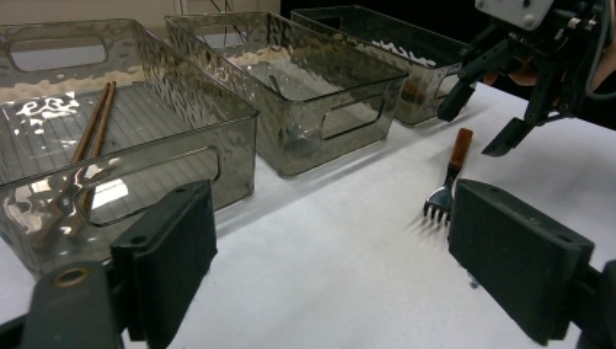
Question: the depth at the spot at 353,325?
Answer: That's 18.7 cm.

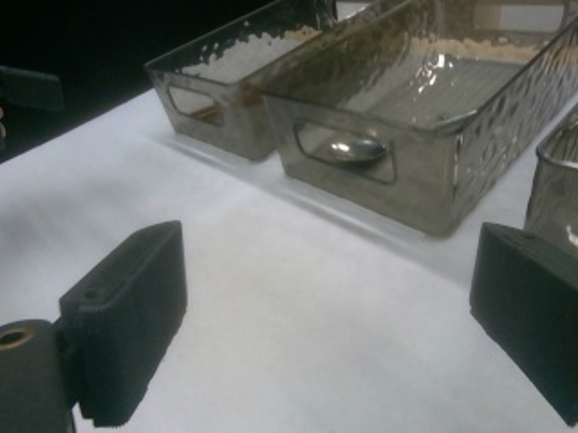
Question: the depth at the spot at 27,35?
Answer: That's 79.8 cm.

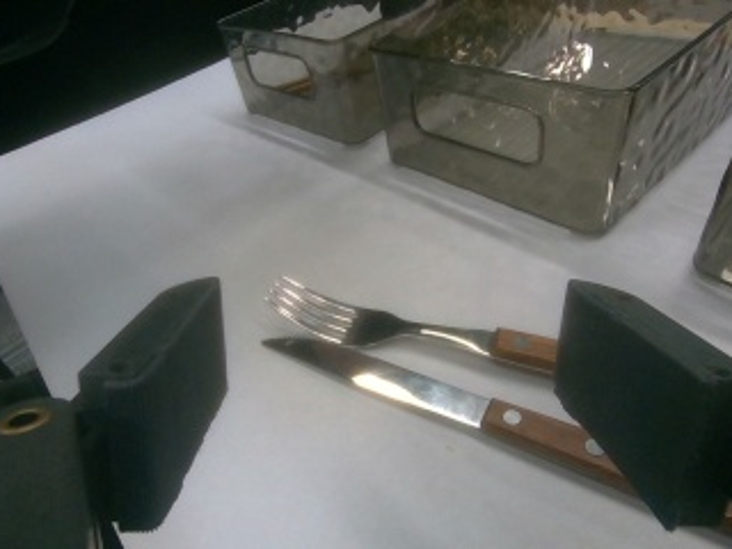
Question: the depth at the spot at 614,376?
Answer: That's 8.5 cm.

